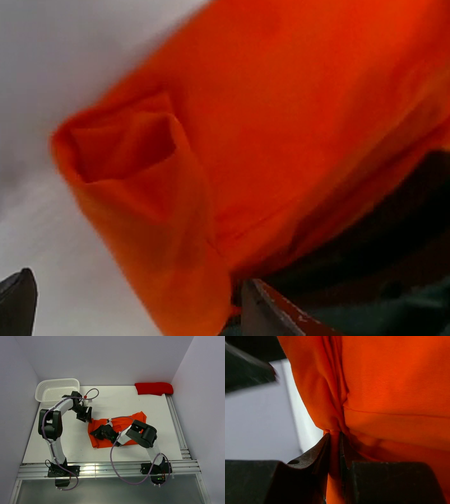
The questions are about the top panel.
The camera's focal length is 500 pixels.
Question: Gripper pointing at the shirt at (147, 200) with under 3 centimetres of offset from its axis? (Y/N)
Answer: Y

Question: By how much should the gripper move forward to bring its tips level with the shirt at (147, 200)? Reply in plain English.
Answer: 2.4 centimetres forward.

